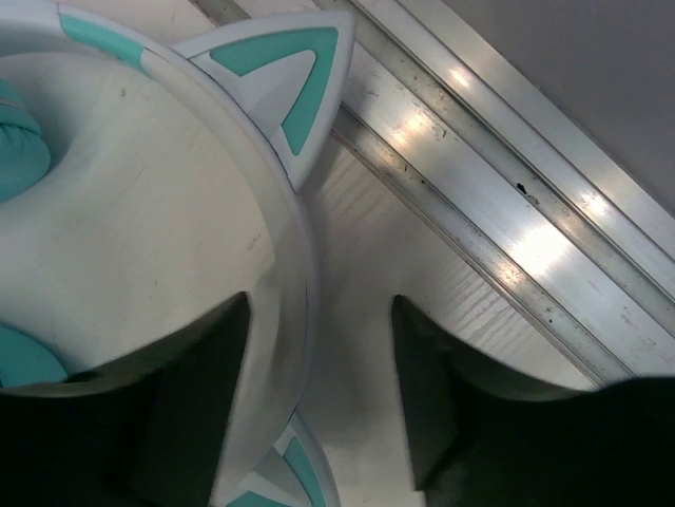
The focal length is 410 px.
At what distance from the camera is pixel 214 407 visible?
0.107 m

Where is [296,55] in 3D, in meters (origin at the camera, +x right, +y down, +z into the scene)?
(-0.011, -0.056, 0.112)

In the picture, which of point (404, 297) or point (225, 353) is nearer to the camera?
point (225, 353)

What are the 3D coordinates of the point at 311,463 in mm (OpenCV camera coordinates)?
(-9, 69, 140)

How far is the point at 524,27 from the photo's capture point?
0.132 m

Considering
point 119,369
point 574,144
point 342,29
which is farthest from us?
point 574,144

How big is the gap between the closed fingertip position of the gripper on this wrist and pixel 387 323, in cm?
2.6

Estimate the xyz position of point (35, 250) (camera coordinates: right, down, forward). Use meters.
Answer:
(-0.125, -0.004, 0.169)

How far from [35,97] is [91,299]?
0.081 meters

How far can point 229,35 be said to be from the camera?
0.112 m

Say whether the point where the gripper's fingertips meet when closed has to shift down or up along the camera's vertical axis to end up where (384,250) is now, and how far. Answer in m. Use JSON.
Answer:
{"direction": "up", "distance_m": 0.020}

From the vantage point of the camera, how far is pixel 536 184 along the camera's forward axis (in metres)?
0.146

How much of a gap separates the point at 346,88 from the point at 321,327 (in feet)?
0.289

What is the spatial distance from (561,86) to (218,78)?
0.361ft

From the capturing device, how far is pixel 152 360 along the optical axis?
8.6cm

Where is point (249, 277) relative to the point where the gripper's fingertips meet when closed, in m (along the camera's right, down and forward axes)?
(-0.027, -0.010, 0.009)

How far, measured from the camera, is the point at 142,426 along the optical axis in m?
0.068

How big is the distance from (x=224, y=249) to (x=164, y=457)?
0.299 ft

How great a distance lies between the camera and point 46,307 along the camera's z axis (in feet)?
0.567

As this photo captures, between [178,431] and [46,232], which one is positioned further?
[46,232]

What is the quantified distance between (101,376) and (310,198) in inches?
3.61

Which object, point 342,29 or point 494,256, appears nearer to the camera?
point 342,29

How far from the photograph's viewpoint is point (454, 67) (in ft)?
0.469

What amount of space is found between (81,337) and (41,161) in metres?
0.073

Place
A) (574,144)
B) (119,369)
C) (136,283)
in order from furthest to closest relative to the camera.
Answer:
(136,283)
(574,144)
(119,369)

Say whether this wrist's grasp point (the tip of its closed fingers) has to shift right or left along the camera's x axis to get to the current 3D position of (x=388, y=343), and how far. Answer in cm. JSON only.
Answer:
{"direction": "right", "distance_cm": 2.5}

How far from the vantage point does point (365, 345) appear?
0.157 m
